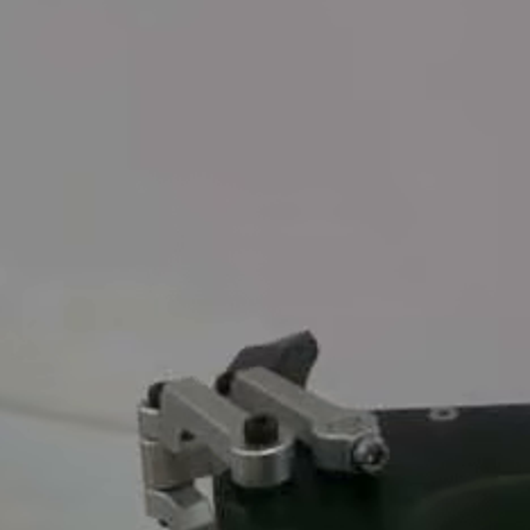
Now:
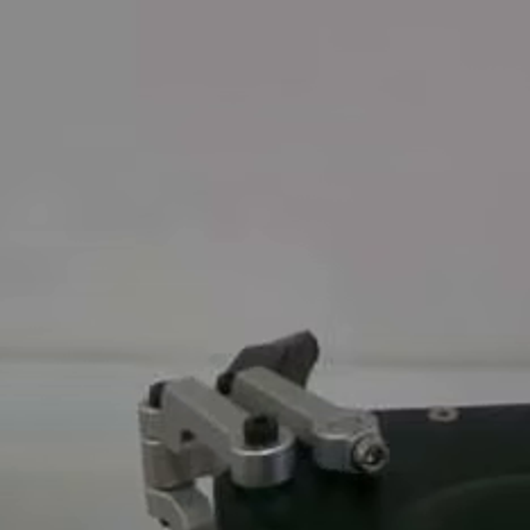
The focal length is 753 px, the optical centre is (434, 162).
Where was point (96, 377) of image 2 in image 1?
[24, 431]
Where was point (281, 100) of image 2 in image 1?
[281, 176]
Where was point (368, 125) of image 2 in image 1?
[361, 215]
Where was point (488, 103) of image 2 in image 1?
[484, 213]
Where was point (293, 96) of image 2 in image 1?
[293, 173]
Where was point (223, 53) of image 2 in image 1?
[232, 119]
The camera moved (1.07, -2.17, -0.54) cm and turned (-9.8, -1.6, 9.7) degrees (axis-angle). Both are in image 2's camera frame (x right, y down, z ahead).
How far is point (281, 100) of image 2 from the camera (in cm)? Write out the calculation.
Match in image 1: (281, 176)
Lens distortion: small
With the camera's turn undone = (281, 176) rotated by (9.8, 1.6, -9.7) degrees = (295, 71)
Disparity in y = 71 - 100 = -29 px
Pixels from centre = 71 - 162 = -91 px
Depth = (focal length × move down - pixels from centre × move ahead) / disparity = (753 × (-2.17) - (-91) × (-0.54)) / (-29) = (-1634.01 - 49.14) / (-29) = -1683.15 / (-29) = 58.0 cm
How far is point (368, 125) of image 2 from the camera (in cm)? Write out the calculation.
Match in image 1: (361, 215)
Lens distortion: small
With the camera's turn undone = (361, 215) rotated by (9.8, 1.6, -9.7) degrees = (381, 96)
Disparity in y = 96 - 125 = -29 px
Pixels from centre = 96 - 162 = -66 px
Depth = (focal length × move down - pixels from centre × move ahead) / disparity = (753 × (-2.17) - (-66) × (-0.54)) / (-29) = (-1634.01 - 35.64) / (-29) = -1669.65 / (-29) = 57.6 cm
